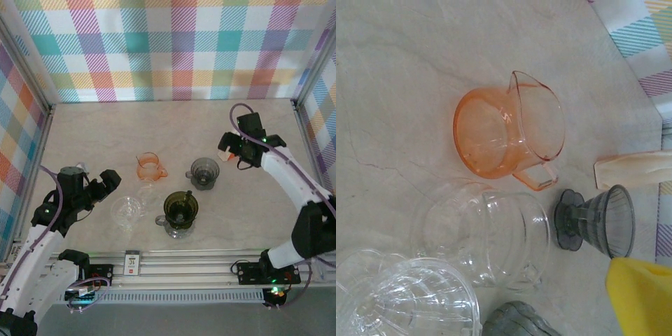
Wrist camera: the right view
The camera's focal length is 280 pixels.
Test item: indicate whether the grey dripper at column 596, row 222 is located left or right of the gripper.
right

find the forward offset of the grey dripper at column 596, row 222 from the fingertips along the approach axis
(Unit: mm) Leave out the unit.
215

